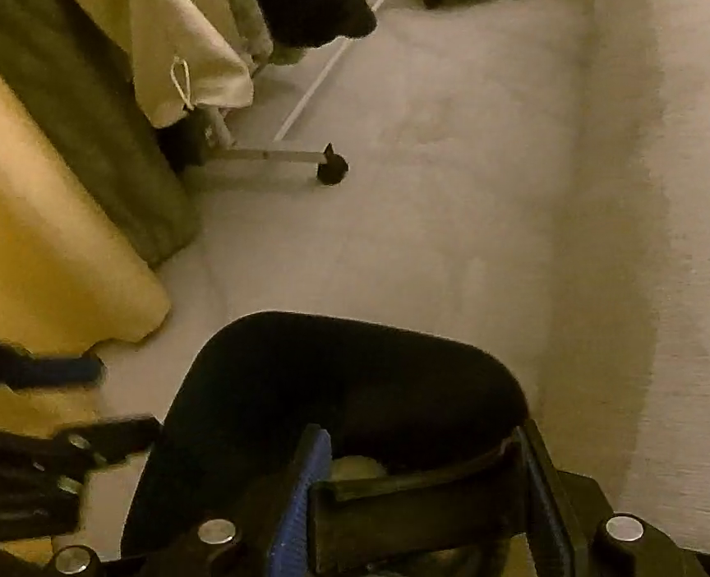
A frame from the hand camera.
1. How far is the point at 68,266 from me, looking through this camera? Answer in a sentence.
Relative to the camera, the point at 68,266 sits at a depth of 56 cm.
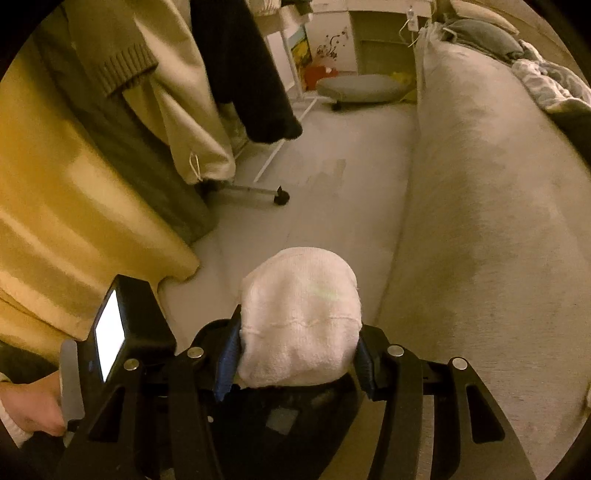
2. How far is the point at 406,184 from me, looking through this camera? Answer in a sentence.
Relative to the camera, the point at 406,184 sits at a depth of 65 cm.
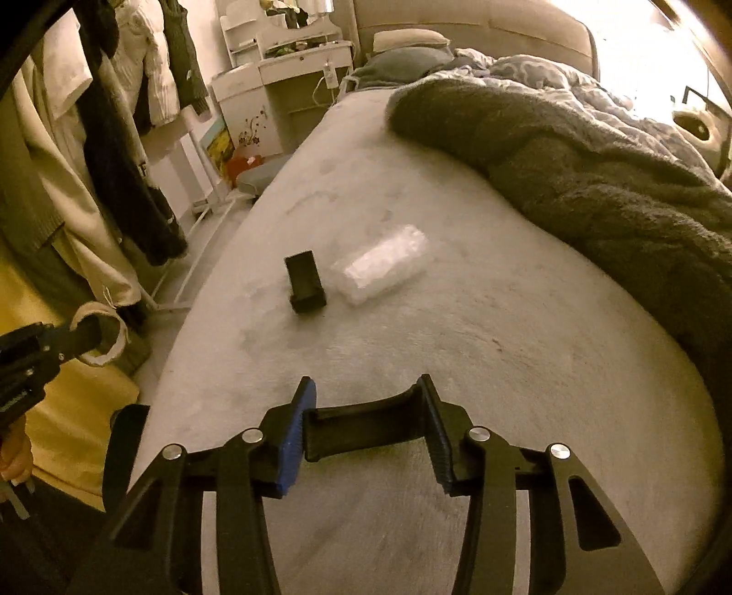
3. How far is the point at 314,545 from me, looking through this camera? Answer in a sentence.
Relative to the camera, the point at 314,545 sits at a depth of 9 cm.
